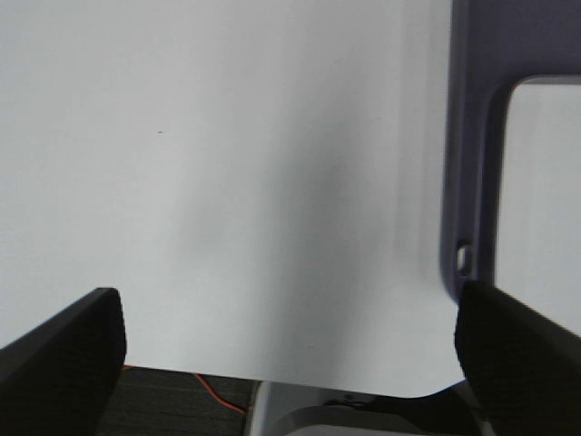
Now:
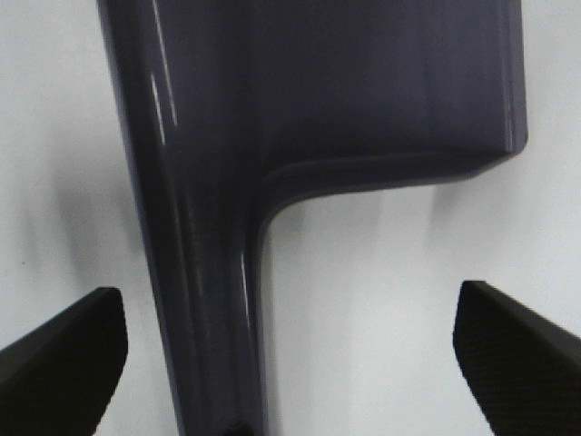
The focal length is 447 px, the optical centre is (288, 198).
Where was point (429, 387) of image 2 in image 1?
[576, 235]
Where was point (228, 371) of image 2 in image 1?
[465, 188]
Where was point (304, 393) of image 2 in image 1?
[499, 227]
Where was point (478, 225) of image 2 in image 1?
out of view
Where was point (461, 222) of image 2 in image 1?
out of view
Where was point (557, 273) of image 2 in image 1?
out of view
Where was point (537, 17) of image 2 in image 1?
out of view
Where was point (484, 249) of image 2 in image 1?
out of view
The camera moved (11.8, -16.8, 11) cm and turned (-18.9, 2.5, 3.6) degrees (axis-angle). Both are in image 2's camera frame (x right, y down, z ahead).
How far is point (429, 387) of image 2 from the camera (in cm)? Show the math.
Same point in image 1: (576, 235)
Lens distortion: small
Corrected for the turn = (576, 235) rotated by (18.9, -2.5, -3.6) degrees = (555, 68)
Disparity in y = 68 - 387 = -319 px
Pixels from centre = 68 - 198 = -130 px
Depth = (focal length * move down - pixels from centre * move ahead) / disparity = (447 * (-16.8) - (-130) * 11) / (-319) = (-7509.6 - (-1430)) / (-319) = -6079.6 / (-319) = 19.1 cm
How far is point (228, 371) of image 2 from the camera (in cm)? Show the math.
Same point in image 1: (465, 188)
Lens distortion: small
Corrected for the turn = (465, 188) rotated by (18.9, -2.5, -3.6) degrees = (448, 24)
Disparity in y = 24 - 371 = -347 px
Pixels from centre = 24 - 198 = -174 px
Depth = (focal length * move down - pixels from centre * move ahead) / disparity = (447 * (-16.8) - (-174) * 11) / (-347) = (-7509.6 - (-1914)) / (-347) = -5595.6 / (-347) = 16.1 cm
